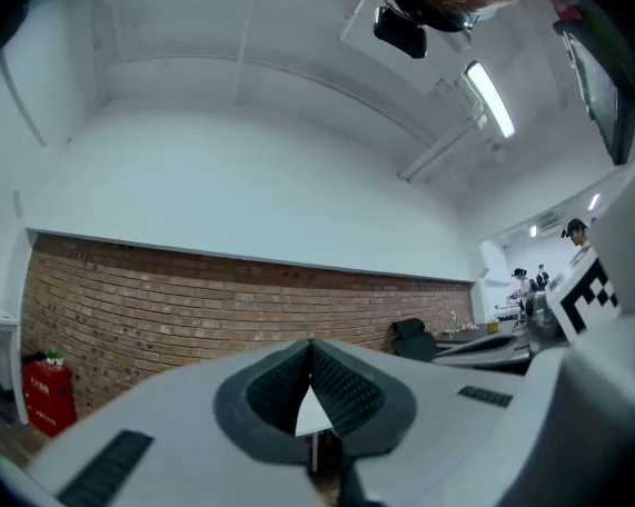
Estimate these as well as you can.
Between point (319,158) and point (308,344), the more distant from the lens is point (319,158).
Point (304,235) sits one hundred nine centimetres from the camera.
As for point (373,304) and point (354,386), the farther away is point (373,304).
Relative to the camera, point (363,194) sits at a depth of one hundred fifty-one centimetres.
Point (299,156) has a depth from the camera of one hundred thirty-three centimetres.
